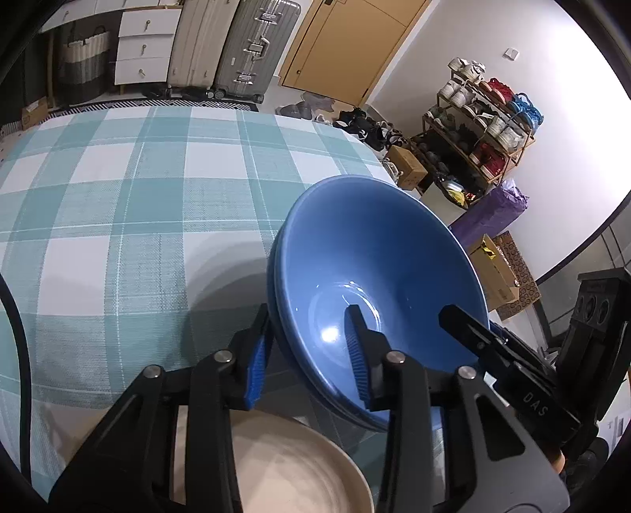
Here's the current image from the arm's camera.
- camera distance difference pixel (393,332) vs pixel (451,363): 0.041 m
- the teal-and-white checked tablecloth at (118,205) depth estimate: 0.204 m
- farther item, pixel (256,377) vs pixel (221,304): pixel (221,304)
- foreground pick, pixel (254,337) vs pixel (426,340): pixel (254,337)
- camera-to-pixel (172,277) distance: 0.195 m
- 3D dist pixel (221,304) to the teal-and-white checked tablecloth at (118,205): 0.165 m
